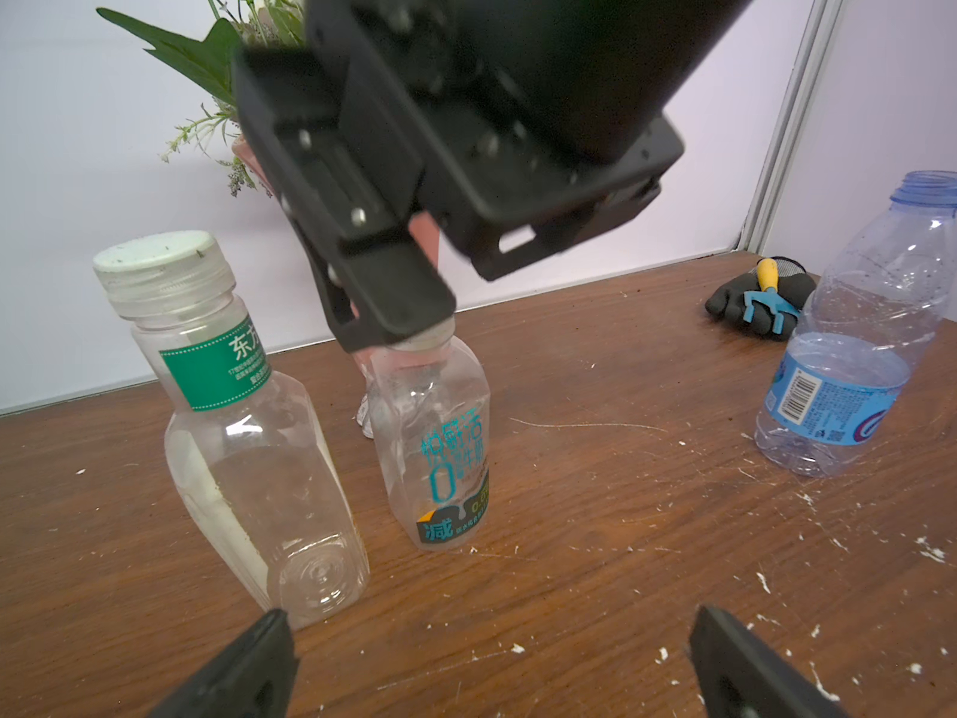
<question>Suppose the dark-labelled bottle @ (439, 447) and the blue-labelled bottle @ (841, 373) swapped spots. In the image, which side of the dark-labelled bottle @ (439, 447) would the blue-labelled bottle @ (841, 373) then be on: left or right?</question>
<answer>left</answer>
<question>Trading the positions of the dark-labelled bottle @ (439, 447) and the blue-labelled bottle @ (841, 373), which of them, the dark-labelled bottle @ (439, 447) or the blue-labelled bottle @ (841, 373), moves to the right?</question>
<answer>the dark-labelled bottle</answer>
